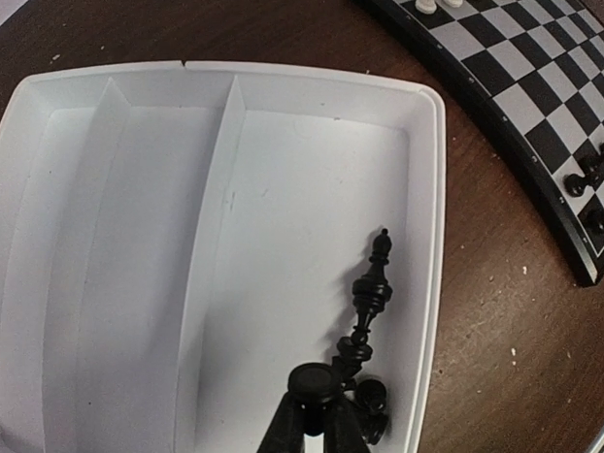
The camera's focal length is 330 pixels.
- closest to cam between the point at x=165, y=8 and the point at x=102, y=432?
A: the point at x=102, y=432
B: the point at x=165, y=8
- A
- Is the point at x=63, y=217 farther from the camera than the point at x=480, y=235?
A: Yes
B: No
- B
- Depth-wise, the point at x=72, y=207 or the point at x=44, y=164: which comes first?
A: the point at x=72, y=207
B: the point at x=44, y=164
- A
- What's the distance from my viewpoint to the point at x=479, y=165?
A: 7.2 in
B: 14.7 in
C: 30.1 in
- A
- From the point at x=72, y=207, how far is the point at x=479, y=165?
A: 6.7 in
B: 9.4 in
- B
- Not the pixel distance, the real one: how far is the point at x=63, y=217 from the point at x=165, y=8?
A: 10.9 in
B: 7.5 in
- B
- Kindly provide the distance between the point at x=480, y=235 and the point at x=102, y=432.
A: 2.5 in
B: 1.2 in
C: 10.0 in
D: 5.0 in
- C
